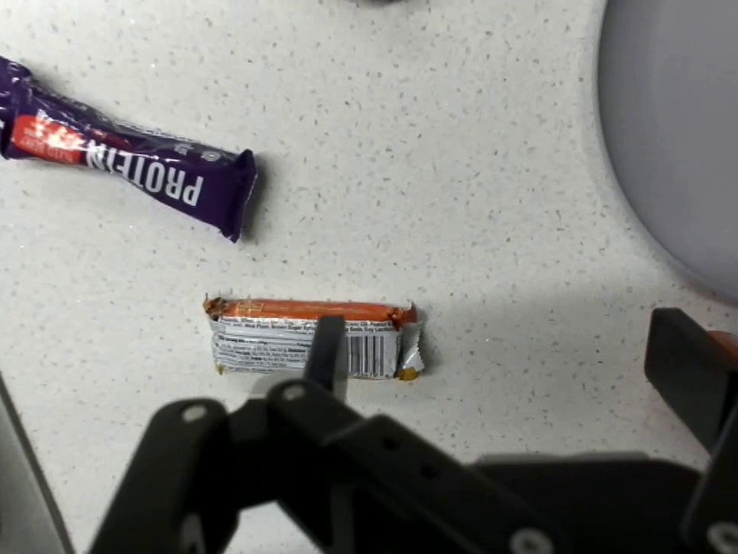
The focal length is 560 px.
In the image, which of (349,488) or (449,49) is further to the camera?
(449,49)

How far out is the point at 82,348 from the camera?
0.343 m

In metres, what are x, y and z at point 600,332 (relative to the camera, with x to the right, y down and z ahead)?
(0.131, 0.032, 0.316)

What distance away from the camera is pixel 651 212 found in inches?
11.50

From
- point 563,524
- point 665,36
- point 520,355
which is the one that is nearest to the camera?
point 563,524

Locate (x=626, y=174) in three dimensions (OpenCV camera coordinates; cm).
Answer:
(13.3, -5.3, 28.7)

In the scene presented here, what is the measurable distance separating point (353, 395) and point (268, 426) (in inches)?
9.02

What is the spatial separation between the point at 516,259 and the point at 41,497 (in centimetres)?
33.9

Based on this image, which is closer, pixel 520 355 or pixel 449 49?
pixel 449 49

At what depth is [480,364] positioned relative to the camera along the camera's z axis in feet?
1.072

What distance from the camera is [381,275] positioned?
1.034 feet

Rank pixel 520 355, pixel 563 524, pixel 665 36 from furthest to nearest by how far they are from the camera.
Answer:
pixel 520 355 → pixel 665 36 → pixel 563 524

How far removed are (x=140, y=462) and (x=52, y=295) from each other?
27.9cm

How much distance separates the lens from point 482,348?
324mm

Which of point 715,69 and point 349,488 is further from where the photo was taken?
point 715,69

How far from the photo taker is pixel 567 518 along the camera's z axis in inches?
3.32

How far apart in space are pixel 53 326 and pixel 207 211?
0.130m

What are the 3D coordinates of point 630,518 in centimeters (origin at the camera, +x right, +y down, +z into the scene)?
(3.9, 3.6, 8.4)

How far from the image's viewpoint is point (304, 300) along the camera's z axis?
0.319m

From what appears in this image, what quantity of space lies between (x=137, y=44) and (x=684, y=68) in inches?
10.74

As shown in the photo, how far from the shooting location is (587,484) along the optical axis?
9.1cm

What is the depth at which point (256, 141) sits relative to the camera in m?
0.299

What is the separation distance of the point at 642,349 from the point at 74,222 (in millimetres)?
328
